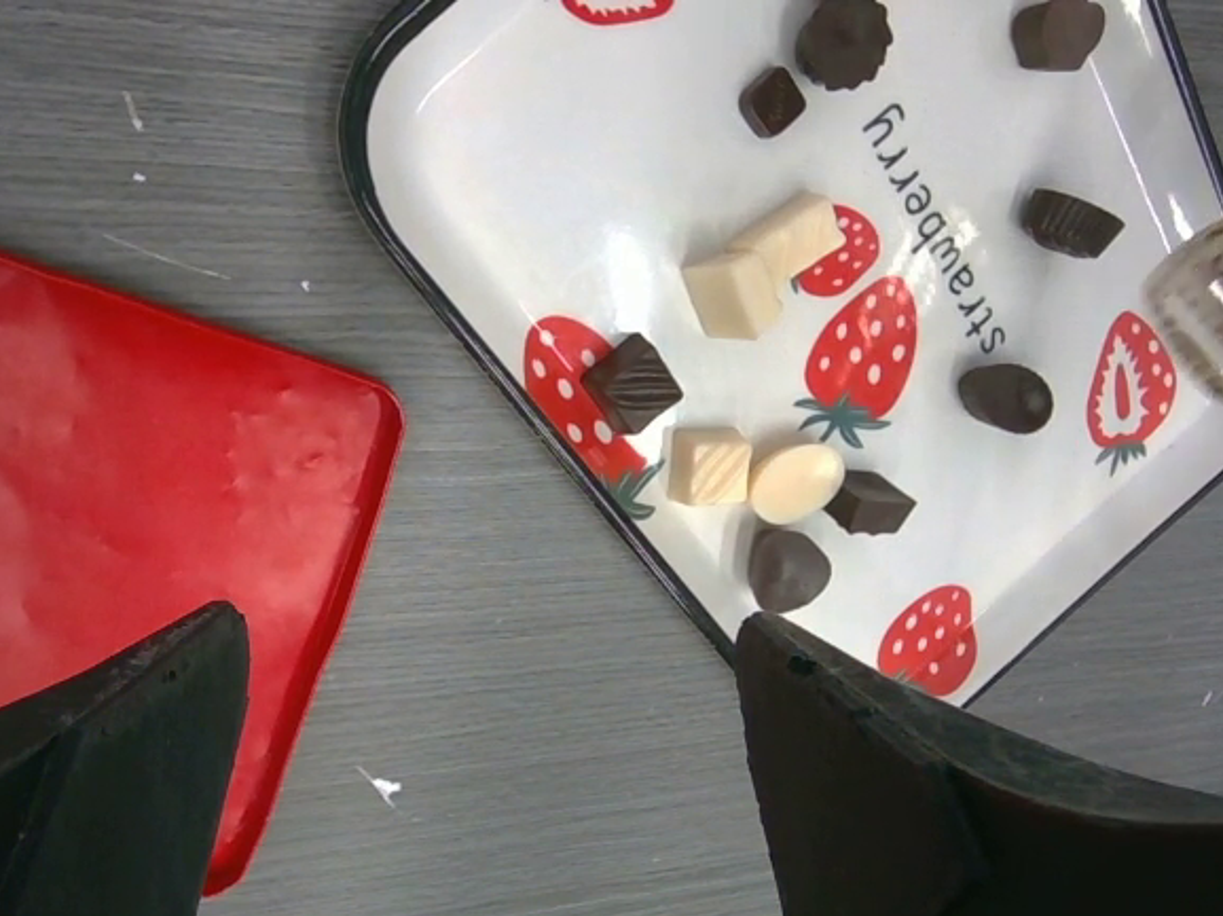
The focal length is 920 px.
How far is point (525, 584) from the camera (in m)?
0.340
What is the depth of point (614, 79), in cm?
28.8
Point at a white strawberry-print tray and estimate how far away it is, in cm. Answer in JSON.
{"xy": [557, 159], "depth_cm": 29.1}
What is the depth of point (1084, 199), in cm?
34.8
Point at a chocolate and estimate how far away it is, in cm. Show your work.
Pixel: (631, 386)
Edges: (607, 355), (654, 415)
Apparent span = √((654 − 607)² + (415 − 355)²) = 76 px
Actual span ≈ 2.6 cm
Distance = focal length × actual span ÷ apparent span = 920 × 2.6 ÷ 76 = 31.5 cm
